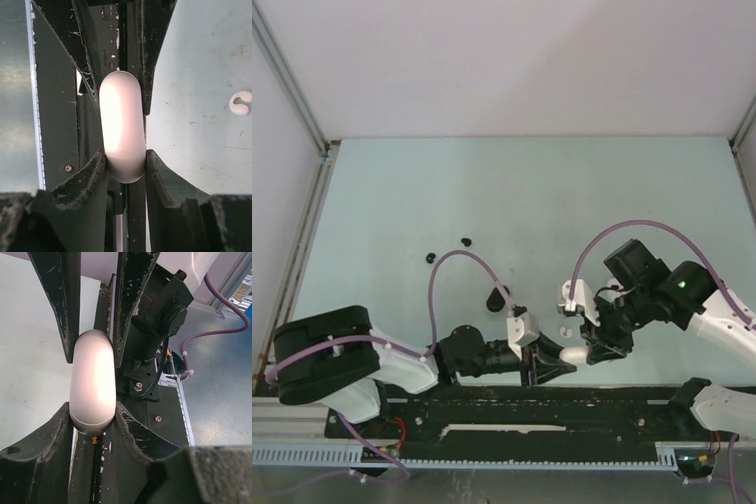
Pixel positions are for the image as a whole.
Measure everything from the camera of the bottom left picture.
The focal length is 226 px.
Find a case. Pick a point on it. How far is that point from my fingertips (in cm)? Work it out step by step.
Where the fingertips would meet: pixel (92, 405), depth: about 14.9 cm
Case: pixel (92, 381), depth: about 11.6 cm
Ahead = object depth - fingertip depth = 11.6 - 14.9 = -3.3 cm
Right of the fingertips: about 0.0 cm
Down from the fingertips: about -1.6 cm
Distance = sqrt(ahead^2 + right^2 + down^2) = sqrt((-3.3)^2 + 0.0^2 + (-1.6)^2) = 3.7 cm
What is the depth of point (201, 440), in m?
0.315
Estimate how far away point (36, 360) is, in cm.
34.1
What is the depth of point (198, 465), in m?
0.033
